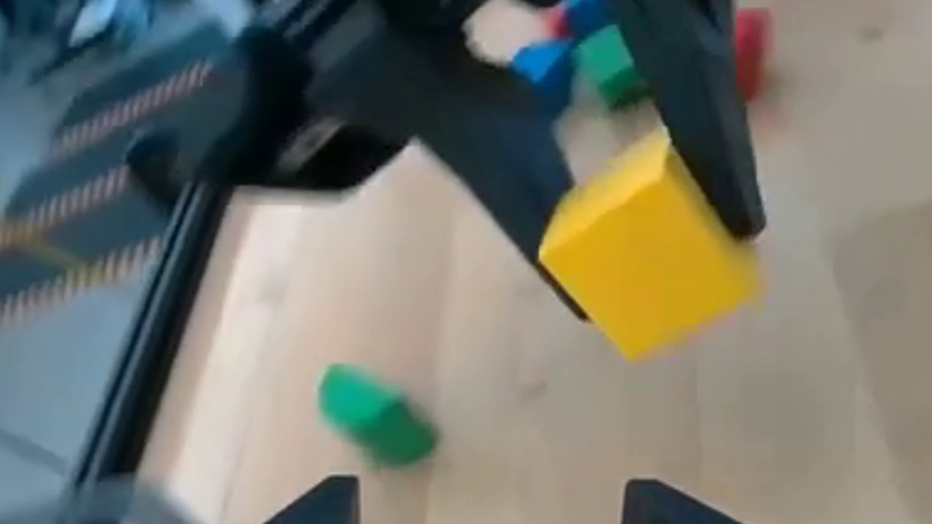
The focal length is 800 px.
If the robot grabbed at the view's centre and missed the yellow cube at column 643, row 258, which way should the next attempt move, left or right?
a. left
b. right
b
If depth keying removed only the more distant of the blue block at column 554, row 50 and the yellow cube at column 643, row 258, would the yellow cube at column 643, row 258 stay in the picture?
a. yes
b. no
a
If the arm reached for the image centre instead of the yellow cube at column 643, row 258, which way would it need to shift to reach the yellow cube at column 643, row 258, right or left?
a. right
b. left
a
